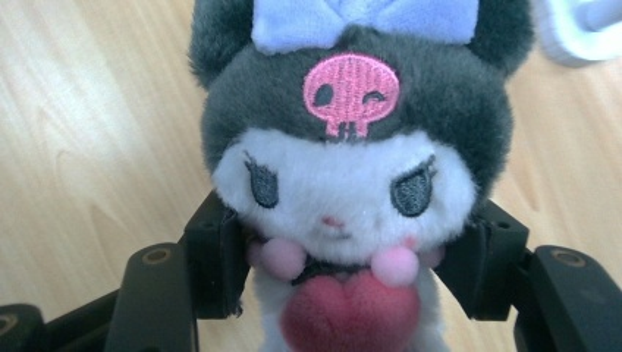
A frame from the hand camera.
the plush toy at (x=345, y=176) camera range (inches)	2.7
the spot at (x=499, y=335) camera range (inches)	9.3
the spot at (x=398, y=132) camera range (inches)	2.6
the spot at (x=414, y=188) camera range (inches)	2.7
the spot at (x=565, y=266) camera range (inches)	2.5
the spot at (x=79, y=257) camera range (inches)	8.8
